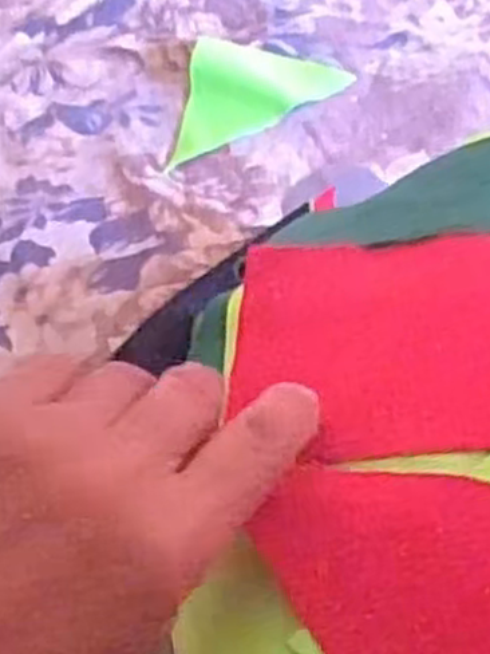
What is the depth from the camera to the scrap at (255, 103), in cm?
90.1
